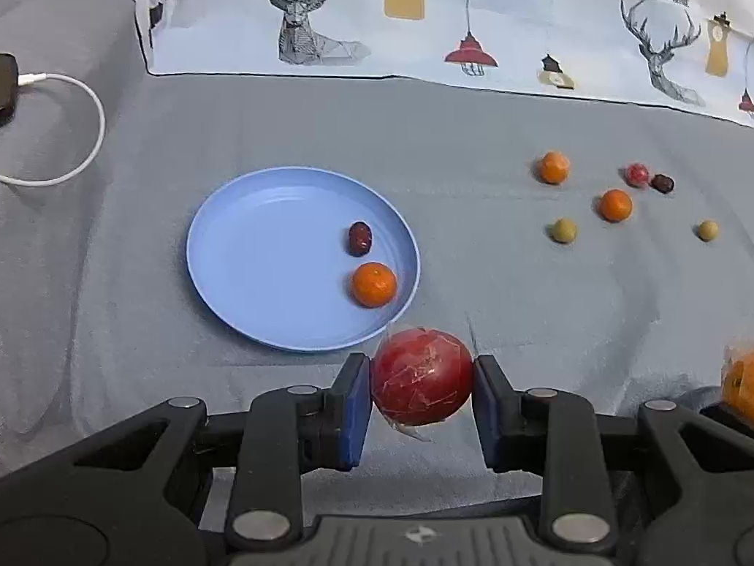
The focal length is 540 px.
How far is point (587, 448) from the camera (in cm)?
8.0
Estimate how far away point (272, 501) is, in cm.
6.5
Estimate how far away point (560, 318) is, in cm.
48.3
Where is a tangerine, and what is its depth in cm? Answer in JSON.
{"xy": [373, 284], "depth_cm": 43.5}
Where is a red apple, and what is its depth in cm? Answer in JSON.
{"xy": [421, 375], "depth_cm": 12.9}
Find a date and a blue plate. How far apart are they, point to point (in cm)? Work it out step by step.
Date: at (359, 238), depth ≈ 47.4 cm
Blue plate: at (266, 253), depth ≈ 45.2 cm
Gap in the image plane ≈ 7.9 cm
Depth gap = 47.4 − 45.2 = 2.2 cm
Total distance = √(gap in the image plane² + depth gap²) = √(7.9² + 2.2²) = 8.2 cm
